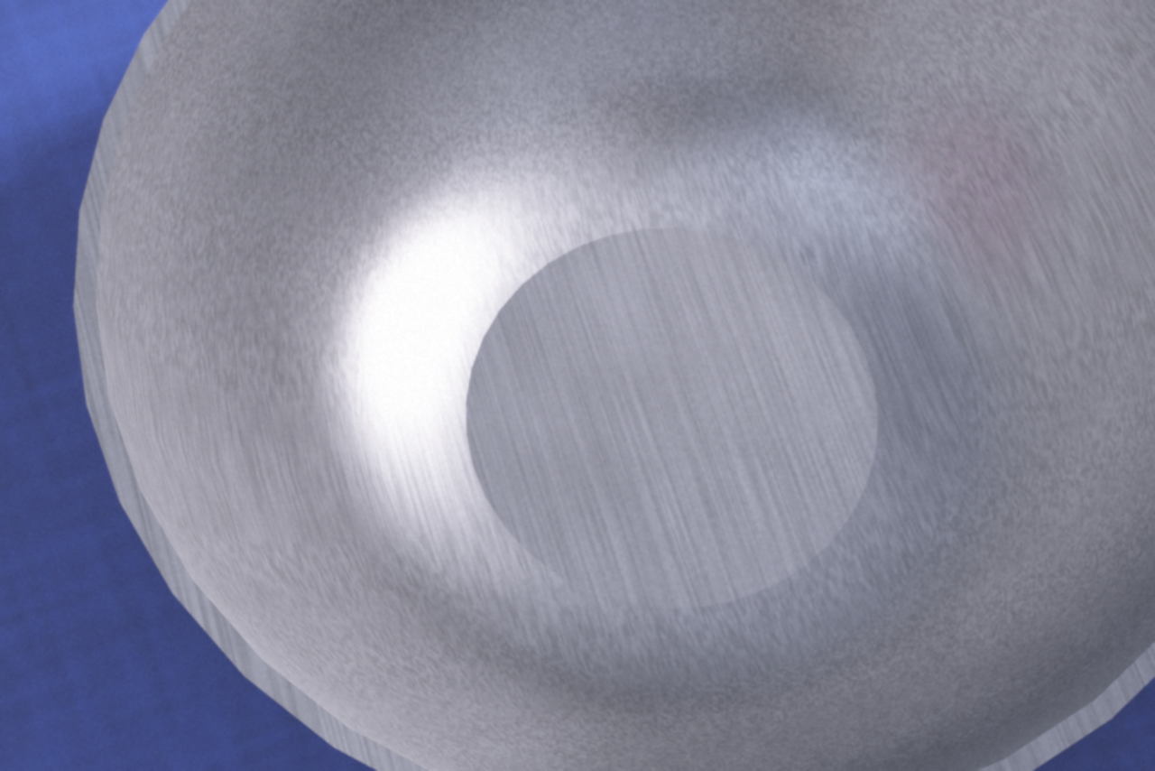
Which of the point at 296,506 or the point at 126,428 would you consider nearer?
the point at 126,428

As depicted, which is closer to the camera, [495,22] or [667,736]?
[667,736]

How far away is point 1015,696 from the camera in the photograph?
295 millimetres

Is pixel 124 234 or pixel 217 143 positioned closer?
pixel 124 234

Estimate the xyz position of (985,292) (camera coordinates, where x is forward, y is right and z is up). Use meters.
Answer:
(0.346, 0.067, 0.015)

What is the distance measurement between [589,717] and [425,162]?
98mm

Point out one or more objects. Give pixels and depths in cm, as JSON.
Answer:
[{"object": "bowl", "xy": [642, 371], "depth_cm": 35.0}]

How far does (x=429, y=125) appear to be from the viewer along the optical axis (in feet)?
1.153

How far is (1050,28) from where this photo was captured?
33.1 centimetres

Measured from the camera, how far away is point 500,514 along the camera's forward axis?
340 mm

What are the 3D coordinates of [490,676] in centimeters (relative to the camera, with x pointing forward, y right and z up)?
(31.9, -1.3, -4.4)

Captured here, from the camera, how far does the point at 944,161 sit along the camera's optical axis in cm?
35.0

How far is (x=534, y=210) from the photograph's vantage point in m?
0.360

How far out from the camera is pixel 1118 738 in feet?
1.082

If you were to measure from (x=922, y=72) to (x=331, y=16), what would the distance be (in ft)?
0.319

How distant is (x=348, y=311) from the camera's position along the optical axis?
0.344m

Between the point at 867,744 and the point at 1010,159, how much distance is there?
0.101m

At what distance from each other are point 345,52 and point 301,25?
11 millimetres
